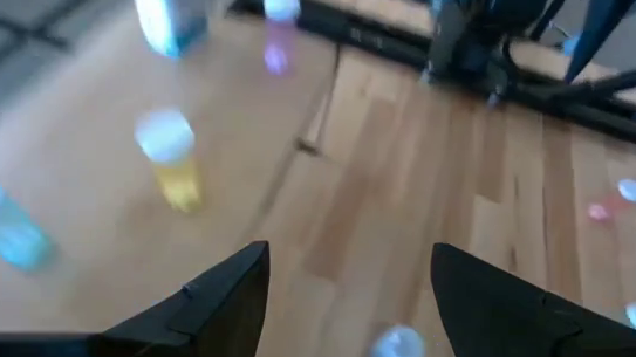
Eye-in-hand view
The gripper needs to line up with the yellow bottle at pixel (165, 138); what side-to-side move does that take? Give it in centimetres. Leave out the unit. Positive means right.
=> -9.3
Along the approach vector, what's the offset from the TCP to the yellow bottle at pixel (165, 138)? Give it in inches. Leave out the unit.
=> 3.9
